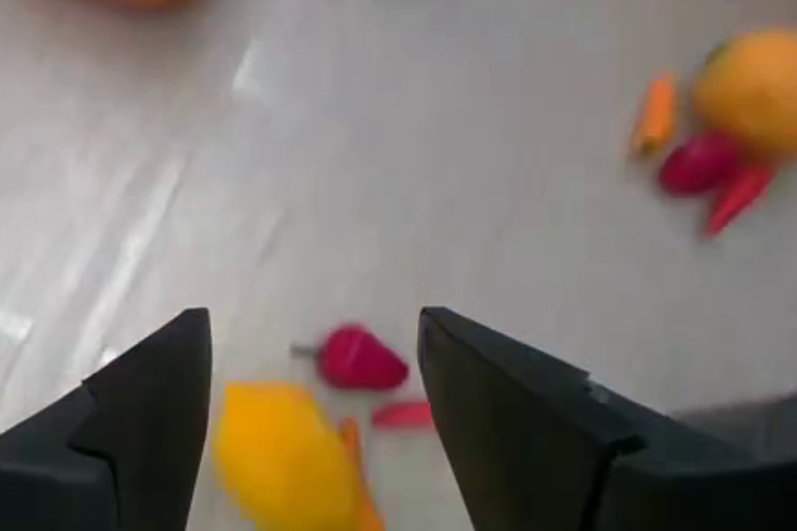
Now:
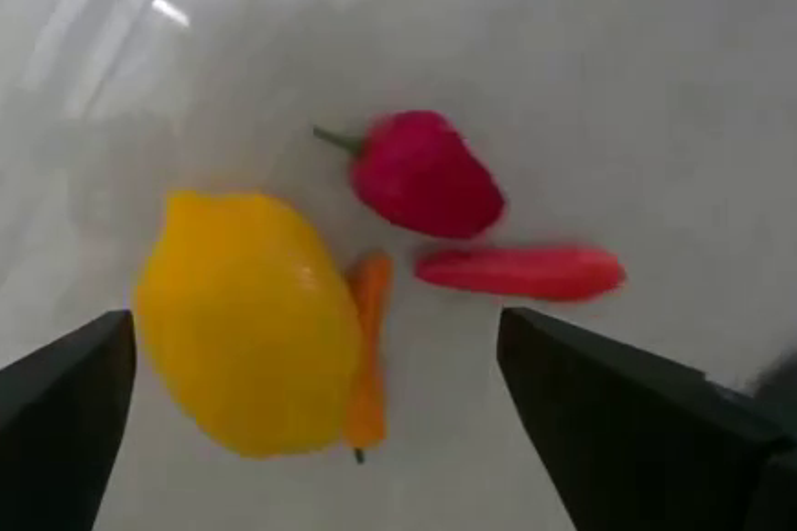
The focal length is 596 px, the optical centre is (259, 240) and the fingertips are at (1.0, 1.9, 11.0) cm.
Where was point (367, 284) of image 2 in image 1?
[349, 441]
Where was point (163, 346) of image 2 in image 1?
[235, 480]
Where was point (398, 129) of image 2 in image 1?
[341, 335]
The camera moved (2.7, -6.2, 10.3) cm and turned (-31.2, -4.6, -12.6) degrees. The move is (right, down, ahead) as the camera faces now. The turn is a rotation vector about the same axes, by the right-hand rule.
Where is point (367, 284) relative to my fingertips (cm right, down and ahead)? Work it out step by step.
In image 1: (349, 441)
Lens distortion: small
With the camera's turn undone = (349, 441) rotated by (31.2, 4.6, 12.6) degrees = (386, 130)
Disparity in y = 130 - 284 = -154 px
Pixels from centre = 130 - 240 = -110 px
Depth = (focal length * move down - pixels from centre * move ahead) / disparity = (596 * (-6.2) - (-110) * 10.3) / (-154) = (-3695.2 - (-1133)) / (-154) = -2562.2 / (-154) = 16.6 cm
Right of the camera = (x - centre x) * depth / focal length = (367 - 259) * 16.6 / 596 = 3.0 cm
Down from the camera = (y - centre y) * depth / focal length = (284 - 240) * 16.6 / 596 = 1.2 cm
Offset = (right, down, depth) - fingertips = (3.0, 1.2, 16.6) - (1.0, 1.9, 11.0) = (2.0, -0.7, 5.6) cm
If I closed now, would that point be between the fingertips? no
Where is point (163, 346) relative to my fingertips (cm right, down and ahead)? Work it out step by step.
In image 1: (235, 480)
Lens distortion: small
With the camera's turn undone = (235, 480) rotated by (31.2, 4.6, 12.6) degrees = (270, 140)
Disparity in y = 140 - 346 = -206 px
Pixels from centre = 140 - 240 = -100 px
Depth = (focal length * move down - pixels from centre * move ahead) / disparity = (596 * (-6.2) - (-100) * 10.3) / (-206) = (-3695.2 - (-1030)) / (-206) = -2665.2 / (-206) = 12.9 cm
Right of the camera = (x - centre x) * depth / focal length = (163 - 259) * 12.9 / 596 = -2.1 cm
Down from the camera = (y - centre y) * depth / focal length = (346 - 240) * 12.9 / 596 = 2.3 cm
Offset = (right, down, depth) - fingertips = (-2.1, 2.3, 12.9) - (1.0, 1.9, 11.0) = (-3.1, 0.4, 1.9) cm
If I closed now, would that point be between the fingertips? no
